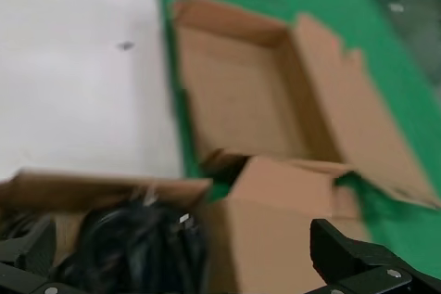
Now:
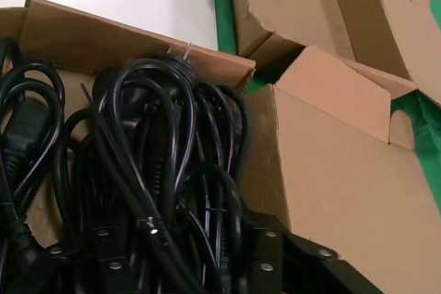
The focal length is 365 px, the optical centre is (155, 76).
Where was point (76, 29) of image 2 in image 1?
[59, 185]
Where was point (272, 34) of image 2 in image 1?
[223, 150]
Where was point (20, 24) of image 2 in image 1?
[13, 189]
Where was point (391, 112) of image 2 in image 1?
[333, 191]
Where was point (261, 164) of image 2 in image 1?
[222, 273]
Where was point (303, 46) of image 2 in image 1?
[249, 156]
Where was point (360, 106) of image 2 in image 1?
[305, 194]
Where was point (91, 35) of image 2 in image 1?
[71, 187]
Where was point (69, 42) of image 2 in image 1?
[53, 193]
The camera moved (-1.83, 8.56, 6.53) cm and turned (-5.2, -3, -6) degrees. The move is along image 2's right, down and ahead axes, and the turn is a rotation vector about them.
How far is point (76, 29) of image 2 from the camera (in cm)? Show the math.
Match in image 1: (59, 185)
Lens distortion: small
With the camera's turn undone = (59, 185) rotated by (5.2, 3, 6) degrees = (72, 139)
Shift in y = 139 - 29 = 110 px
Pixels from centre = 139 - 76 = 63 px
Depth = (focal length * move down - pixels from centre * move ahead) / shift = (365 * 8.56 - 63 * 6.53) / 110 = (3124.4 - 411.39) / 110 = 2713.01 / 110 = 24.7 cm
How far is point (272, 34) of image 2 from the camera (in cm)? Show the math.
Match in image 1: (223, 150)
Lens distortion: small
With the camera's turn undone = (223, 150) rotated by (5.2, 3, 6) degrees = (235, 124)
Shift in y = 124 - 34 = 90 px
Pixels from centre = 124 - 76 = 48 px
Depth = (focal length * move down - pixels from centre * move ahead) / shift = (365 * 8.56 - 48 * 6.53) / 90 = (3124.4 - 313.44) / 90 = 2810.96 / 90 = 31.2 cm
